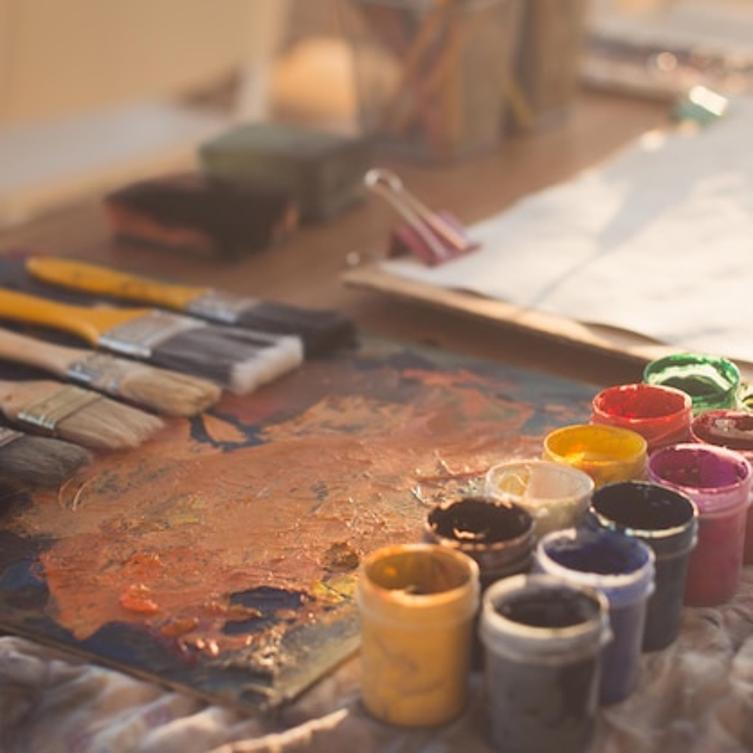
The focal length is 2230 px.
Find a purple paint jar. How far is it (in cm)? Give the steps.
Position in the image: (615, 584)
Opposite edges: (586, 528), (635, 687)
Span in pixels = sqrt((635 - 586)^2 + (687 - 528)^2) = 166 px
True span: about 5.2 cm
Distance = focal length * true span / span in pixels = 2230 * 5.2 / 166 = 69.9 cm
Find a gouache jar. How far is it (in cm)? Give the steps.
Position in the image: (417, 633)
Opposite edges: (413, 726), (420, 544)
Span in pixels = sqrt((420 - 413)^2 + (726 - 544)^2) = 182 px
True span: about 5.6 cm
Distance = focal length * true span / span in pixels = 2230 * 5.6 / 182 = 68.6 cm
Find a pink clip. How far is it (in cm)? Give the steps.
Position in the image: (420, 224)
Opposite edges: (366, 173), (454, 258)
Span in pixels = sqrt((454 - 366)^2 + (258 - 173)^2) = 122 px
True span: about 5.4 cm
Distance = focal length * true span / span in pixels = 2230 * 5.4 / 122 = 98.7 cm
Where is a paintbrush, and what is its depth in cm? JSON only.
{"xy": [141, 334], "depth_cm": 90.4}
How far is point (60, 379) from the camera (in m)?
0.89
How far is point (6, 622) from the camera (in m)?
0.72
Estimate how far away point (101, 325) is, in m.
0.92
